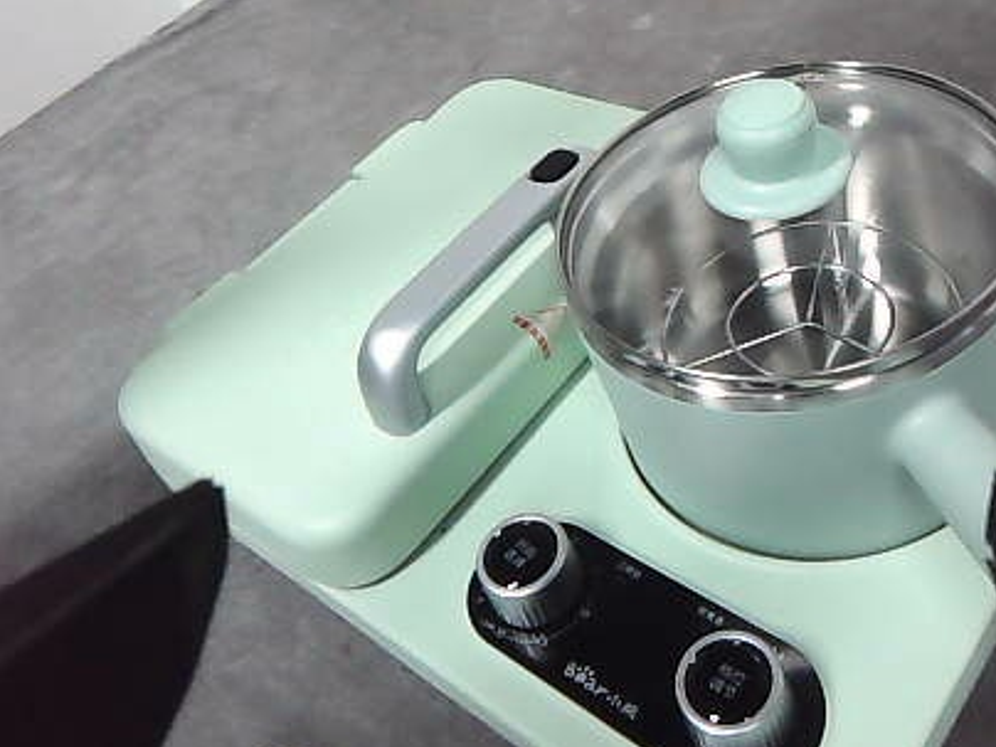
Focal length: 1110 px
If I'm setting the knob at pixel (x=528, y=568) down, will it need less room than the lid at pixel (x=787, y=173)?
yes
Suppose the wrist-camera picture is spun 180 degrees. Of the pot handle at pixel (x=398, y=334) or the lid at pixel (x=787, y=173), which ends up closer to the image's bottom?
the lid
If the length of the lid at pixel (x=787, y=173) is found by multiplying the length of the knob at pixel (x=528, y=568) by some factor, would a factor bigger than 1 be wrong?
no
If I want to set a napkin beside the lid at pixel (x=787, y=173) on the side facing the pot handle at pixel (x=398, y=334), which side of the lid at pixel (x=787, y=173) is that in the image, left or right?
left
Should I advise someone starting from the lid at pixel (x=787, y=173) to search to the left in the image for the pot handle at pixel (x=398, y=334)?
yes
